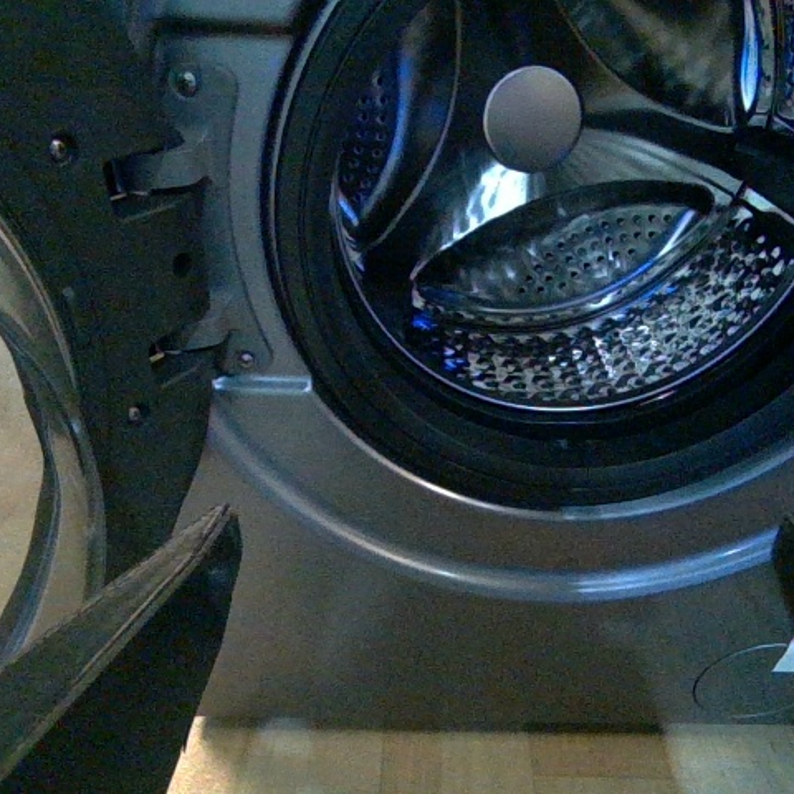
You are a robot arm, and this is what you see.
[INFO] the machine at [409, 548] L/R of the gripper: Left.
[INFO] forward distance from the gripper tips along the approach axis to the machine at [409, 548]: 27.1 centimetres.
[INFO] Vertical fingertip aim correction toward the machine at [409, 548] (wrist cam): Down.
